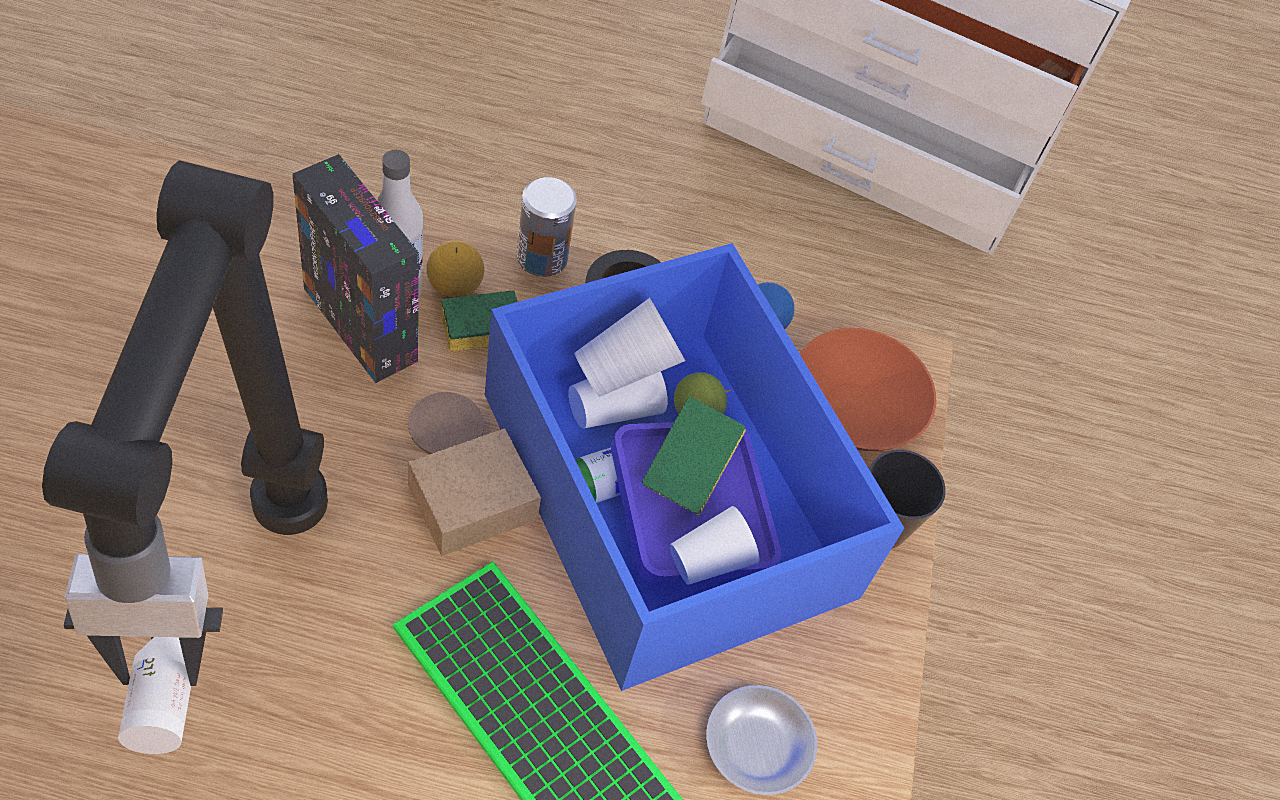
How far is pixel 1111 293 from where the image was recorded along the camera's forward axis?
109.71 inches

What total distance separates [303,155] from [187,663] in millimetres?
1682

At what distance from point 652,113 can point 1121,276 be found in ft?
3.326

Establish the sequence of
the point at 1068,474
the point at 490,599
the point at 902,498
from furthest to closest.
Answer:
the point at 1068,474, the point at 902,498, the point at 490,599

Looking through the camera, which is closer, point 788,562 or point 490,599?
point 788,562

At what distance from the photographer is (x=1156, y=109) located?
3.112 meters

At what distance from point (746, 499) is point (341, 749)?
0.514m

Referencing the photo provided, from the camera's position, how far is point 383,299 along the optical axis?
4.996 ft

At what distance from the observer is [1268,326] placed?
2.796 metres

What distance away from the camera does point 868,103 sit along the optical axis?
9.028ft

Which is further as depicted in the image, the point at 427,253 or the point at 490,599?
the point at 427,253

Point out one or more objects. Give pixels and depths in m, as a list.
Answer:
- sponge [471, 318]: 1.678 m

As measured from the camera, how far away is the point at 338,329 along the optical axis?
1666 mm

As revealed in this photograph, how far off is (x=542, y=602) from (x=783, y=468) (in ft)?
1.091

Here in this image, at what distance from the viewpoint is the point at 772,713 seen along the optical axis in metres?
1.477

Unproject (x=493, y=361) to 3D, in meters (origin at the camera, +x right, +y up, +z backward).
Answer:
(-0.166, 0.044, -1.574)

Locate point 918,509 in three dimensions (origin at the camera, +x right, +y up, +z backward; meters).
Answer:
(0.322, -0.127, -1.608)

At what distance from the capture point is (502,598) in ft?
4.911
